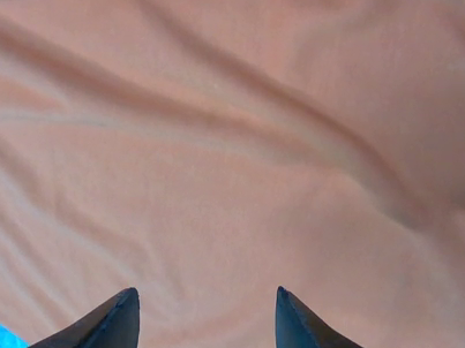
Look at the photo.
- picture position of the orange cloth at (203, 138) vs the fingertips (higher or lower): higher
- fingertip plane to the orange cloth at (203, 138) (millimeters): 79
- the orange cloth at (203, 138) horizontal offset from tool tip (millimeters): left: 3
